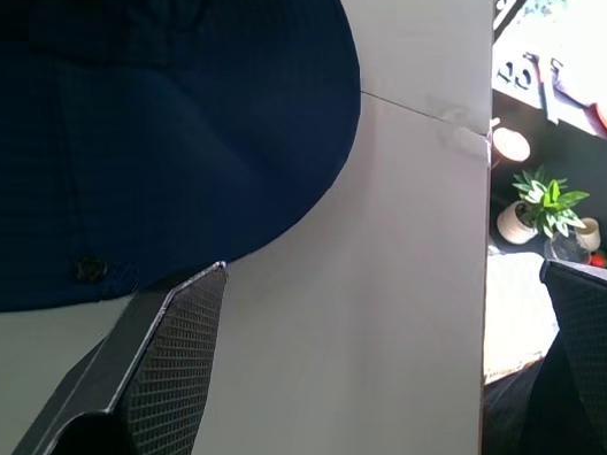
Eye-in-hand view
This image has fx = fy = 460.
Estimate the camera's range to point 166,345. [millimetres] Approximately 69 millimetres
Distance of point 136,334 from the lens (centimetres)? Approximately 6.6 centimetres
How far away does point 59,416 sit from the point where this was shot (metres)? Approximately 0.056 metres
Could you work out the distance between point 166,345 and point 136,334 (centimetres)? Approximately 0.5 centimetres
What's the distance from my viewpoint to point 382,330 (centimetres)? Approximately 27.2 centimetres
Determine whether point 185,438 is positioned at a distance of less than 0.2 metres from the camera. Yes
